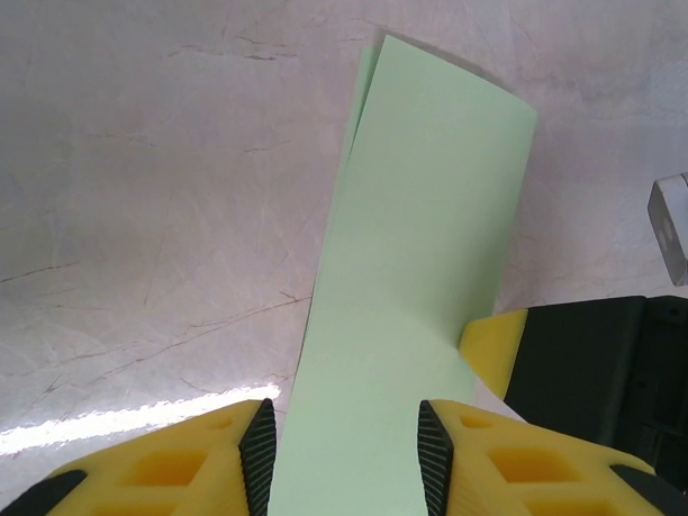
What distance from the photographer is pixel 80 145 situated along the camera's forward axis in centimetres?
11.0

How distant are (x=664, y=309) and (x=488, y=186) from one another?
3.61 inches

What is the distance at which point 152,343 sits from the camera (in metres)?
0.13

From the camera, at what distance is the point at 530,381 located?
0.16 metres

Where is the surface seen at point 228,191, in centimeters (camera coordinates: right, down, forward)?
(-3.5, -2.0, 13.5)

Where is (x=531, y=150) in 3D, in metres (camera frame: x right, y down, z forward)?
(0.097, -0.056, 0.227)

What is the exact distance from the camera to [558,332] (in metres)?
0.16

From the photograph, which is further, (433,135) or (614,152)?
(614,152)

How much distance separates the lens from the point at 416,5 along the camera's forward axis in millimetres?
165

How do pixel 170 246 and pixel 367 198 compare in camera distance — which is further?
pixel 367 198

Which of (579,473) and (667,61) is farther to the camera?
(667,61)

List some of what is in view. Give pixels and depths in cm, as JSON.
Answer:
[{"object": "paper", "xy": [422, 243], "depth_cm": 19.1}]

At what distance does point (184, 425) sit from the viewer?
76 mm

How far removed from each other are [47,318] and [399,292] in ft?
0.41

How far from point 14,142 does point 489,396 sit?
0.24m

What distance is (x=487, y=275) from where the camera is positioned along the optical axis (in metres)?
0.23

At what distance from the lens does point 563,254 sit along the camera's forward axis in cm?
26.9

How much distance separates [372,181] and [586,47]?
0.17m
